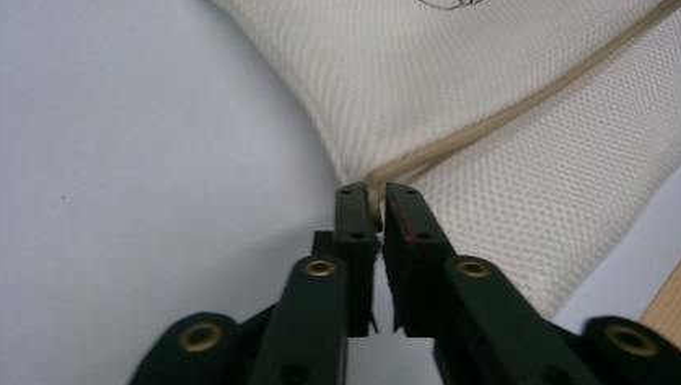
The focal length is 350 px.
pixel <411, 325> depth estimate ... 8 centimetres
distance from camera to pixel <647, 93> ... 20 centimetres
depth margin pixel <647, 198> over pixel <129, 180> ... 3 centimetres
distance between pixel <647, 198> and pixel <253, 292> ... 19 centimetres
pixel <476, 44> rearward offset from pixel <253, 292> ... 7 centimetres
camera-to-pixel <124, 128> distance ... 15 centimetres
